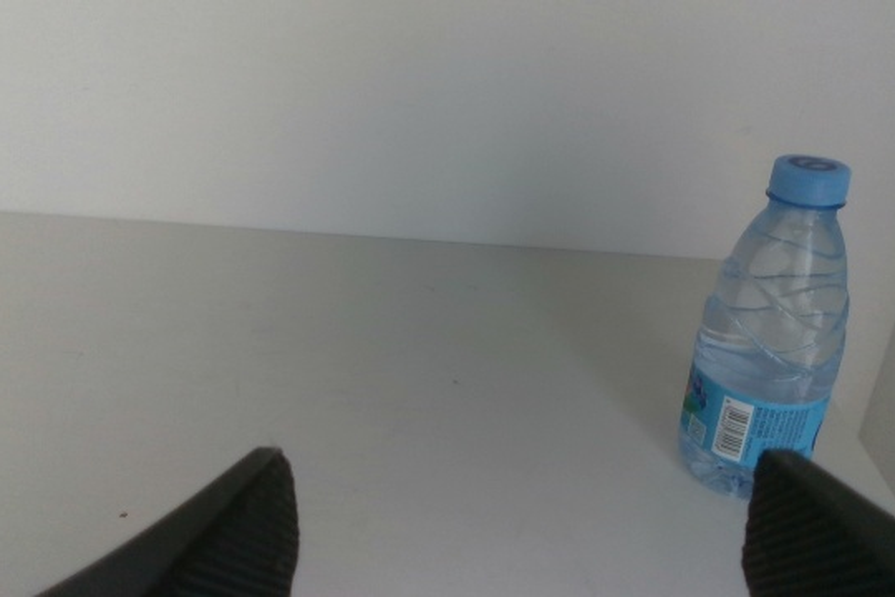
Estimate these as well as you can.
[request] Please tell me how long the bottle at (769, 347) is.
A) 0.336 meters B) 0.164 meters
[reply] B)
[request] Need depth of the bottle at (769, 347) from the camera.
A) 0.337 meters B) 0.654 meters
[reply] A)
